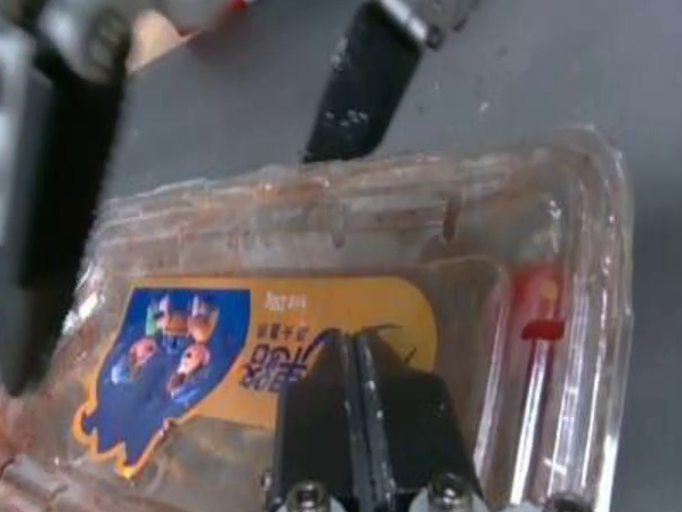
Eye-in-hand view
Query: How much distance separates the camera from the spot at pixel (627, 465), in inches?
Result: approx. 4.7 in
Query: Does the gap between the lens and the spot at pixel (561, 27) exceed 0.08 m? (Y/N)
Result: Y
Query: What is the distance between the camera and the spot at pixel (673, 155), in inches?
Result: approx. 6.0 in
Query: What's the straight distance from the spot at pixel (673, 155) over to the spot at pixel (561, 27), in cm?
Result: approx. 6.5 cm
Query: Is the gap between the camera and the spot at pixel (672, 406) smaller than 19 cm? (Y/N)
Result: Y
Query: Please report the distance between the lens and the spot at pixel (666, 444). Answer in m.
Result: approx. 0.115 m
